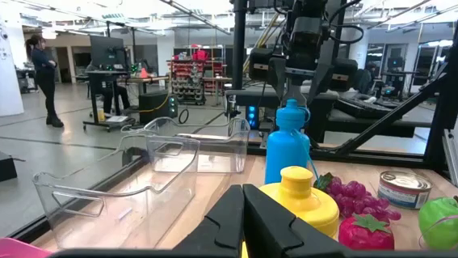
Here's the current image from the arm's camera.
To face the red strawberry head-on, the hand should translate seven inches right and six inches down.
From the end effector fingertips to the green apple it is fifteen inches.
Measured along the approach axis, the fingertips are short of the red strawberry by six inches.
